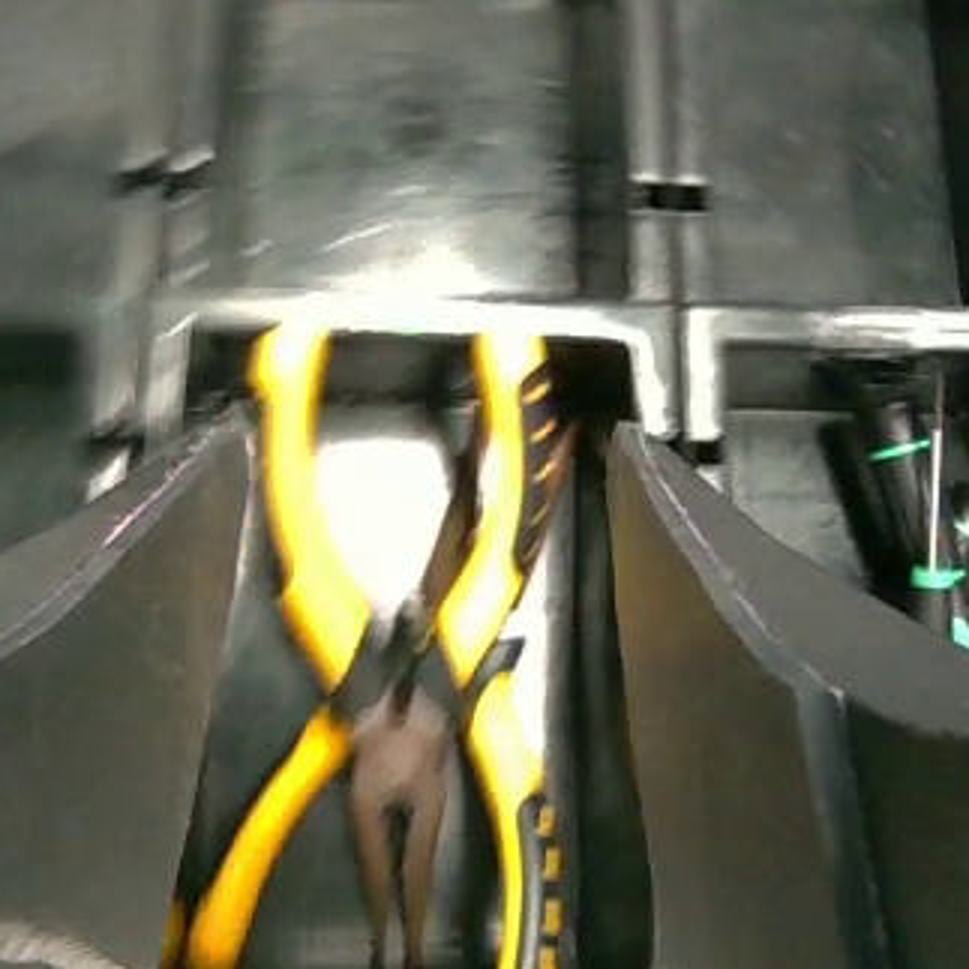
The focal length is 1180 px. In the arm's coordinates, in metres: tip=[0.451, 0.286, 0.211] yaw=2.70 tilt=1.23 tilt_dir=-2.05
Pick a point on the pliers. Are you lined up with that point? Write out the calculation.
Pliers: at (457, 658)
Spot straight below the gripper: (379, 589)
Gap right in the picture ≈ 0.018 m
Gap up in the picture ≈ -0.016 m
Picture right, in the arm's axes = (cos(yaw), sin(yaw)) = (cos(2.70), sin(2.70)) = (-0.904, 0.427)
Picture up, in the arm's axes = (-sin(yaw), cos(yaw)) = (-0.427, -0.904)
Move = gap right · picture right + gap up · picture up = 0.018 · (-0.904, 0.427) + (-0.016) · (-0.427, -0.904) = (-0.009, 0.022) m
Target = tip + move = (0.451, 0.286) + (-0.009, 0.022) = (0.442, 0.308) m
Length of the move = √((-0.009)² + 0.022²) = 0.024 m
Lined up (within 0.02 m)? 0.024 ≥ 0.02, so no
